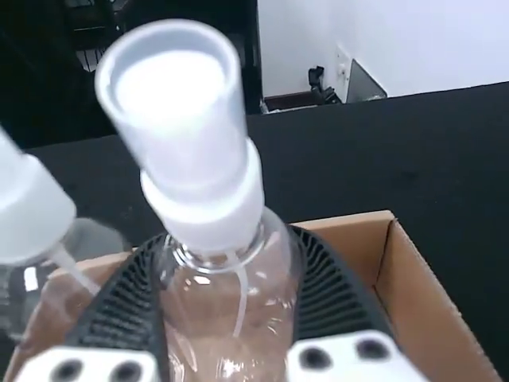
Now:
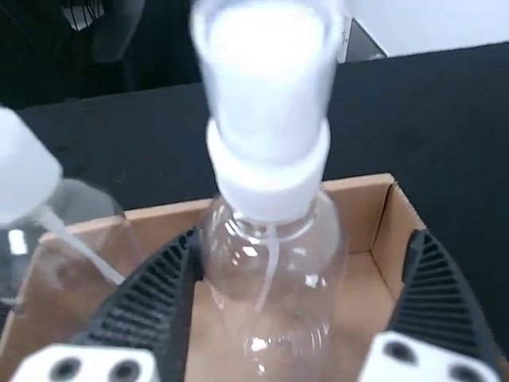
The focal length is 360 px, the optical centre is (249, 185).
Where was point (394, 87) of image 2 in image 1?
[392, 126]
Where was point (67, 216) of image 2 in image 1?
[78, 253]
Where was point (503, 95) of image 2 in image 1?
[499, 132]
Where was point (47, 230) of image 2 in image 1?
[58, 267]
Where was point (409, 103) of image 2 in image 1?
[407, 141]
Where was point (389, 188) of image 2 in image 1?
[389, 224]
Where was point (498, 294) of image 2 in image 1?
[502, 330]
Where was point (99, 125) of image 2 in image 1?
[108, 163]
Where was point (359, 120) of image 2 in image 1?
[359, 158]
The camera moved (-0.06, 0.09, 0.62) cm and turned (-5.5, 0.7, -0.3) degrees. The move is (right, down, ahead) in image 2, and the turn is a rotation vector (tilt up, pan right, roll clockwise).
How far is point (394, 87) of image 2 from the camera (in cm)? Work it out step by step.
In image 1: (392, 126)
Lens distortion: small
With the camera's turn undone = (392, 126) rotated by (5.5, -0.7, 0.3) degrees = (390, 91)
Disparity in x = 390 − 394 = -4 px, too small to triangulate
Estimated depth ≈ 28.1 cm
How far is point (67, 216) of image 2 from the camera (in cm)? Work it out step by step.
In image 1: (78, 253)
Lens distortion: small
With the camera's turn undone = (78, 253) rotated by (5.5, -0.7, 0.3) degrees = (75, 217)
Disparity in x = 75 − 67 = 8 px, too small to triangulate
Estimated depth ≈ 10.4 cm
